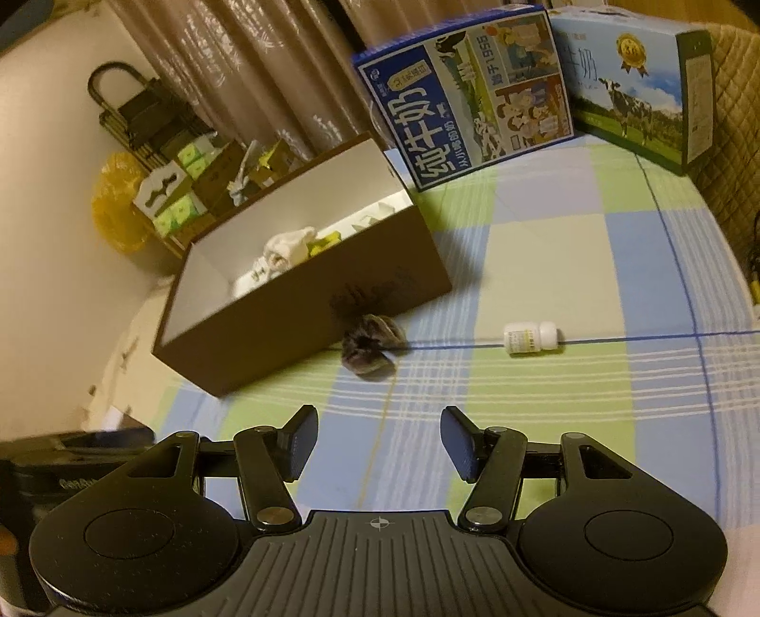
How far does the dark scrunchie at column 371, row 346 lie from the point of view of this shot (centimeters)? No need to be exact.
Roughly 35 cm from the viewpoint.

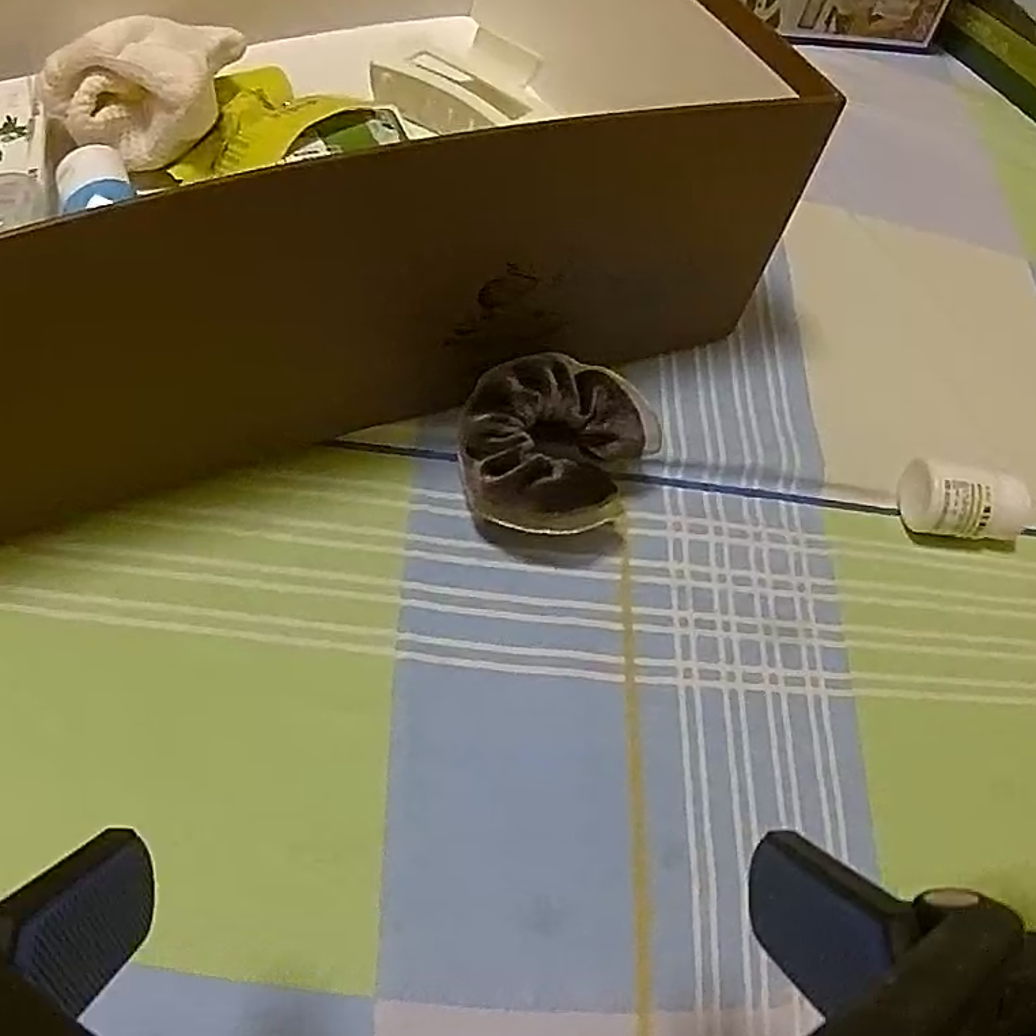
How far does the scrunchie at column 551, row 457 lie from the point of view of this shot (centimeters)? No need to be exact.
Roughly 29 cm from the viewpoint.

